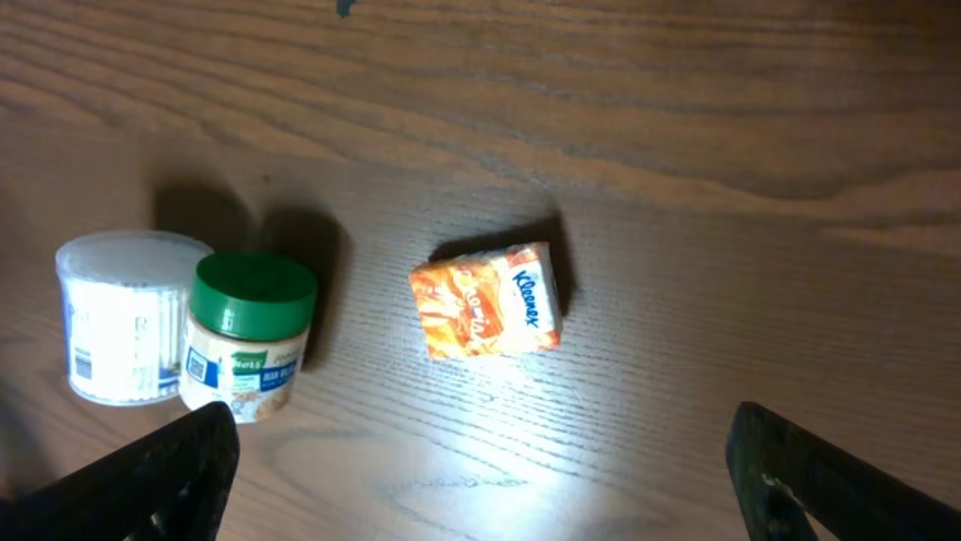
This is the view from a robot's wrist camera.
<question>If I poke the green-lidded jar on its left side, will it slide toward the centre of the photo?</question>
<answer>yes</answer>
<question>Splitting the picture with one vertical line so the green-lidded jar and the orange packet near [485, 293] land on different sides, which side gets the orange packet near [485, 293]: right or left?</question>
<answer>right</answer>
